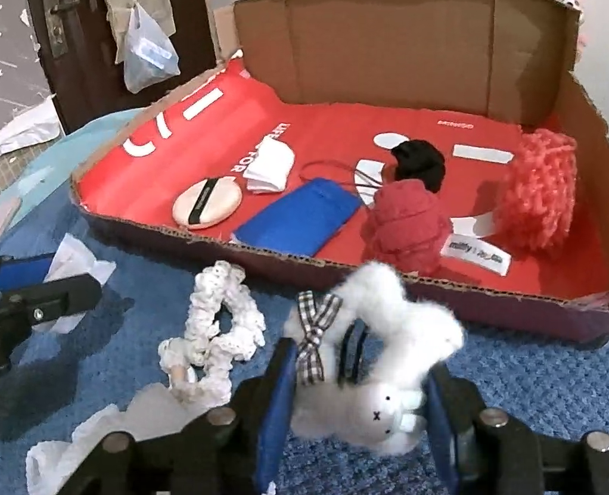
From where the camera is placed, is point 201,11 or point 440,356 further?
point 201,11

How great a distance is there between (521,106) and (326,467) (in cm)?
34.5

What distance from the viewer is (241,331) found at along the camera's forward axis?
0.566 feet

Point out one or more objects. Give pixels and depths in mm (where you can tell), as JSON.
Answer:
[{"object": "lace scrunchie", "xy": [212, 326]}, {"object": "fluffy white bunny hair clip", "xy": [385, 368], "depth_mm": 100}]

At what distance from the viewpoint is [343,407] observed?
0.337ft

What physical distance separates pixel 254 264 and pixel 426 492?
0.133 meters

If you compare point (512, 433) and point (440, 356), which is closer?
point (512, 433)

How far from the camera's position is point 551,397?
0.417ft

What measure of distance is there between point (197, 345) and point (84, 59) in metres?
1.274

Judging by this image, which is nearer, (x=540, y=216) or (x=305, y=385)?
(x=305, y=385)

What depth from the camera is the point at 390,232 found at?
7.24 inches

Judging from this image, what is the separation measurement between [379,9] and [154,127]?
239 millimetres

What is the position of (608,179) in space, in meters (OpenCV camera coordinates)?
(0.155, -0.037, 0.138)

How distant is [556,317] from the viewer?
4.94 inches

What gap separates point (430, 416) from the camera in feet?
0.302

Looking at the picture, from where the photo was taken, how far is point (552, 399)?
0.415ft

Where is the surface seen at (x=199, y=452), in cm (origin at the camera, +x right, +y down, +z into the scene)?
(-2.4, 4.3, 6.7)

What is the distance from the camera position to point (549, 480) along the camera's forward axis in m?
0.054
